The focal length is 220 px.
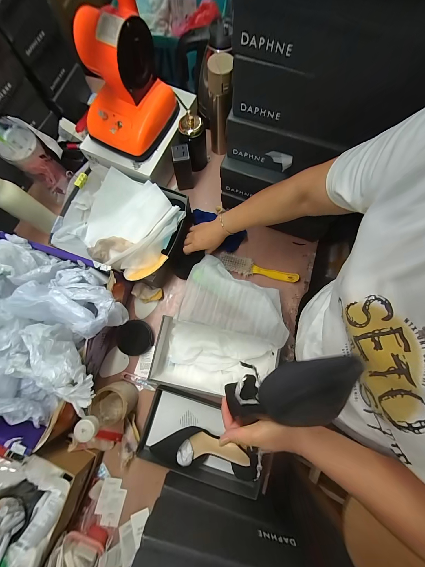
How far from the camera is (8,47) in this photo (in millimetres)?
501

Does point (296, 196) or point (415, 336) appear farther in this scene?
point (296, 196)

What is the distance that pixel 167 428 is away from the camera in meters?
0.570

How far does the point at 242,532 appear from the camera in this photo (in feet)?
1.370

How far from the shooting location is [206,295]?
1.792ft

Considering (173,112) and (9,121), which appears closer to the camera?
(9,121)

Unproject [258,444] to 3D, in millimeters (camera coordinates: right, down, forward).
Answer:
(64, 226, 309)

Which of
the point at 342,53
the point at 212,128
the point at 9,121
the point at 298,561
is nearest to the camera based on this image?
the point at 342,53

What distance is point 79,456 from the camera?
0.501 m

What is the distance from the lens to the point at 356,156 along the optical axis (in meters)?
0.282

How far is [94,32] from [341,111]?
487mm

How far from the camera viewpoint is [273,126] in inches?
16.13

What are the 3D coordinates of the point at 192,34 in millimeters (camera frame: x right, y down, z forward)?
(-49, -609, 538)

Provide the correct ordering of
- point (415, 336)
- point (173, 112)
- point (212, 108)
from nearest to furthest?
point (415, 336) → point (173, 112) → point (212, 108)

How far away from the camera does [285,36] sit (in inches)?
11.57

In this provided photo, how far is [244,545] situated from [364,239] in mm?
555

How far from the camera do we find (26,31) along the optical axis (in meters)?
0.521

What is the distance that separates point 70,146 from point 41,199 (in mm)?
186

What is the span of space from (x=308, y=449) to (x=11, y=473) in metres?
0.652

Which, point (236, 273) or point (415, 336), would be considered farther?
point (236, 273)

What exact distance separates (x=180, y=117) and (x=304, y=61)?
0.417 meters

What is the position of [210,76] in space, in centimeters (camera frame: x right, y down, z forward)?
(-0.5, -47.5, 50.5)

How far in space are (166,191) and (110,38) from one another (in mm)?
290
